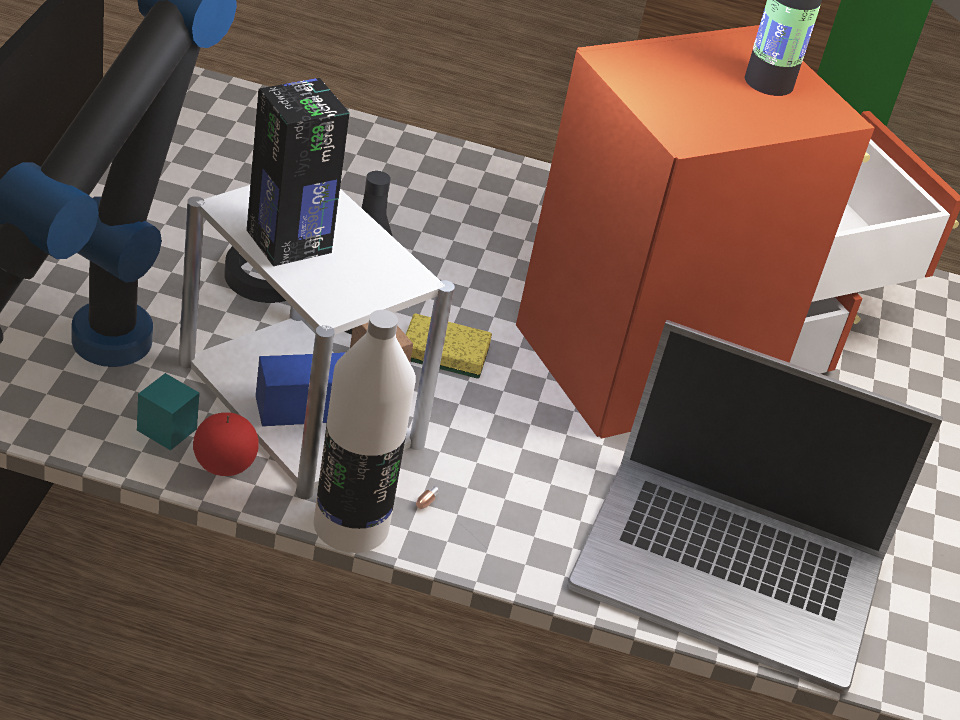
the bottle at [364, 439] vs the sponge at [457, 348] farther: sponge
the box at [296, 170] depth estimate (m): 1.8
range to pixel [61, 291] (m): 2.2
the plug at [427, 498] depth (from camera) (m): 2.0
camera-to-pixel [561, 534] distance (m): 2.0
